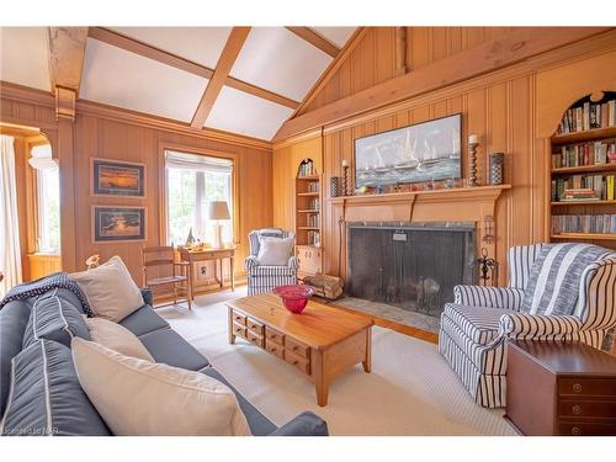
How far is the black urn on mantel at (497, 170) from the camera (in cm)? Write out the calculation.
Edge pixels: (496, 152), (496, 185)
Actual size ≈ 33.0 cm
Size in the image = 185 - 152 = 33 px
Focal length ≈ 280 px
Distance from the camera = focal length * actual size / size in the image = 280 * 33.0 / 33 = 280.0 cm
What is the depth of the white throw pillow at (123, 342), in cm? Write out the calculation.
Edge pixels: (85, 318), (154, 361)
Actual size ≈ 34.9 cm
Size in the image = sqrt((154 - 85)^2 + (361 - 318)^2) = 81 px
Distance from the camera = focal length * actual size / size in the image = 280 * 34.9 / 81 = 120.6 cm
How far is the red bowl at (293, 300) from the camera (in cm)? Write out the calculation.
Edge pixels: (274, 291), (313, 291)
Actual size ≈ 31.4 cm
Size in the image = 313 - 274 = 39 px
Distance from the camera = focal length * actual size / size in the image = 280 * 31.4 / 39 = 225.4 cm
